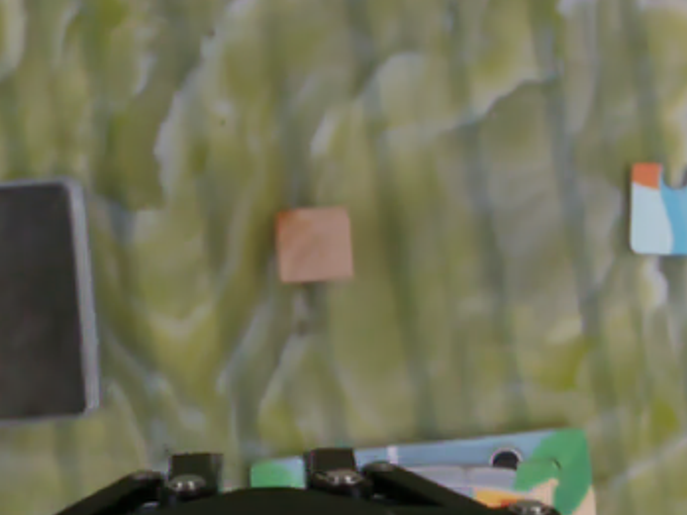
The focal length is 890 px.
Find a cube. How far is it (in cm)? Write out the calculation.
Location: (313, 228)
Endpoints: (278, 247), (352, 242)
Span in pixels = √((352 - 278)² + (247 - 242)²) = 74 px
Physical span ≈ 3.2 cm
Depth = focal length · physical span / span in pixels = 890 · 3.2 / 74 = 38.5 cm
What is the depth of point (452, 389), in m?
0.392
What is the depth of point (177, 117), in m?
0.391
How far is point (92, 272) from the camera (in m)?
0.390
